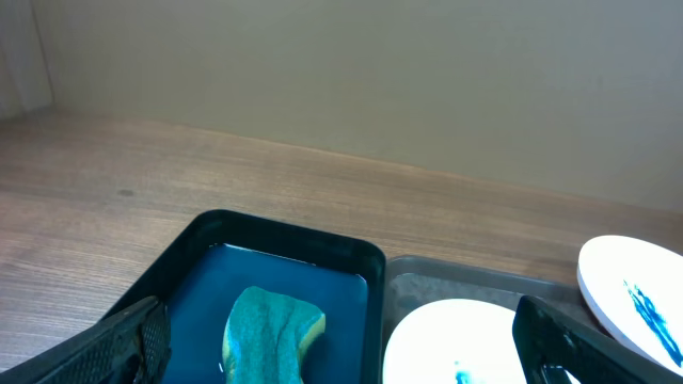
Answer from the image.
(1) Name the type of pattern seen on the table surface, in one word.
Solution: Woodgrain
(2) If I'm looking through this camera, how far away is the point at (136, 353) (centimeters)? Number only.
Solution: 8.2
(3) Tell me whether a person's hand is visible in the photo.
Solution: No, there is no person's hand in view.
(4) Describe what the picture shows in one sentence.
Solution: A robot gripper's two dark fingers reach over a wooden surface holding a black tray with blue liquid and a green sponge, next to a gray tray and white plates with blue marks.
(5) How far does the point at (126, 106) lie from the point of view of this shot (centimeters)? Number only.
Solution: 58.3
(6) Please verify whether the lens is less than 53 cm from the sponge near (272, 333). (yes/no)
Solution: Yes
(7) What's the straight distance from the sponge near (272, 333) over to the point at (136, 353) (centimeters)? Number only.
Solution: 17.2
